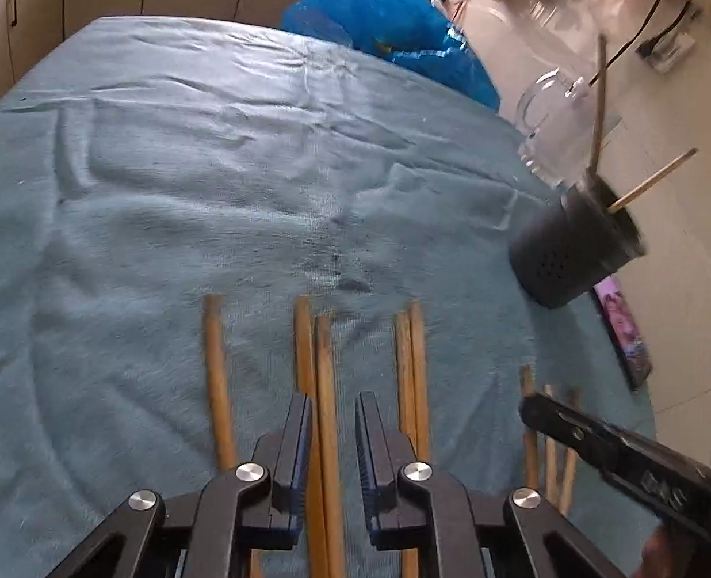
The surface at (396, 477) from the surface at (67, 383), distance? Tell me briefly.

About 139 mm apart.

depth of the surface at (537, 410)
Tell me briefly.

The depth is 162 mm.

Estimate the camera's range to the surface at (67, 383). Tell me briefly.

That's 111 mm.

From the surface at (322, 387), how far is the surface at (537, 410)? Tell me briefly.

That's roughly 114 mm.

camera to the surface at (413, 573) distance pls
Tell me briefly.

Maybe 126 mm.

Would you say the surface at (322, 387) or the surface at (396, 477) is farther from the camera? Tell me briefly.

The surface at (322, 387) is deeper.

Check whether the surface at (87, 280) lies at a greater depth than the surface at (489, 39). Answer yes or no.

no

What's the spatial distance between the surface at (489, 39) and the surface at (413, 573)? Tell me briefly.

Straight line: 1140 mm.

